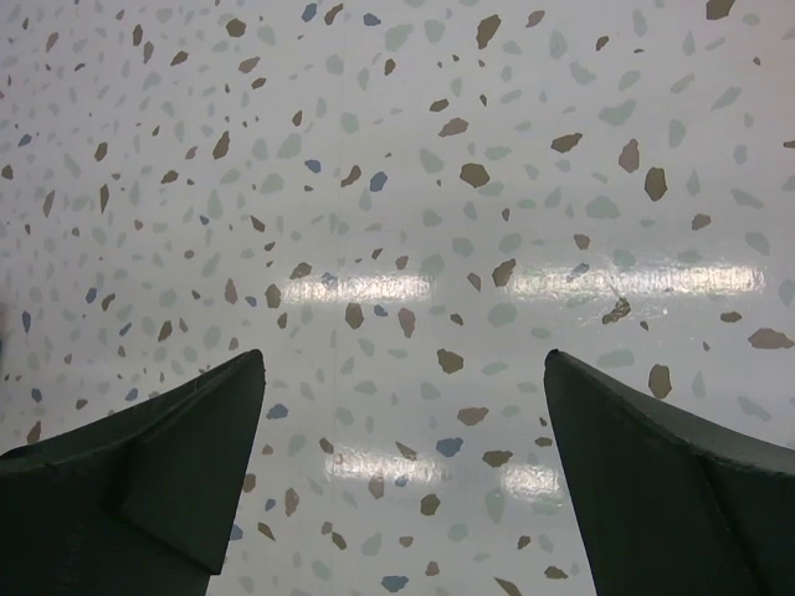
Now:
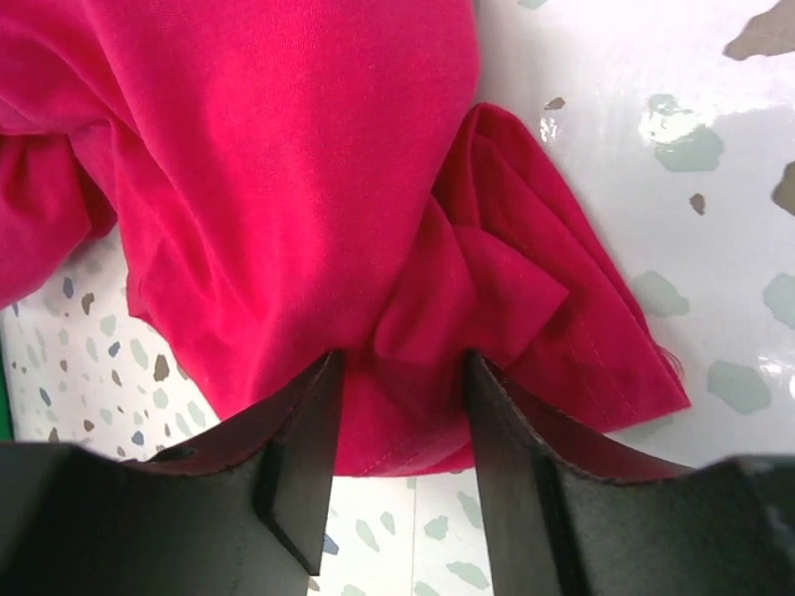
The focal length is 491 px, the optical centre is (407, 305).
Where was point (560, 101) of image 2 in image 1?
[390, 153]
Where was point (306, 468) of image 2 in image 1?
on the gripper
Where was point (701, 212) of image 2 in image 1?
[440, 185]
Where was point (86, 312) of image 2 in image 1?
[104, 308]
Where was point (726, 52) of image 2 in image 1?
[439, 135]
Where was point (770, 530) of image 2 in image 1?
on the gripper
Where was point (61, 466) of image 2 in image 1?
on the gripper
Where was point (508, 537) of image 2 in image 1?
on the gripper
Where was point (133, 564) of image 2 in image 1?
on the gripper
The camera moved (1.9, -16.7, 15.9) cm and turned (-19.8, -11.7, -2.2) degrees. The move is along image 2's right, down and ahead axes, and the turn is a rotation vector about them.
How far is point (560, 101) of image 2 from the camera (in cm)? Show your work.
Same point in image 1: (390, 153)
Lens distortion: small
Corrected for the turn = (390, 153) rotated by (19.8, 11.7, 2.2) degrees = (510, -69)
Parallax in y = -69 − 101 = -170 px
Pixels from centre = -69 − 305 = -374 px
Depth = (focal length × move down − pixels from centre × move ahead) ÷ parallax = (491 × (-16.7) − (-374) × 15.9) ÷ (-170) = (-8199.7 − (-5946.6)) ÷ (-170) = -2253.1 ÷ (-170) = 13.3 cm
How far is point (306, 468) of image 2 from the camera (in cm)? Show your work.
Same point in image 1: it moves with the camera, so can't triangulate
Depth by eye ≈ 9.8 cm
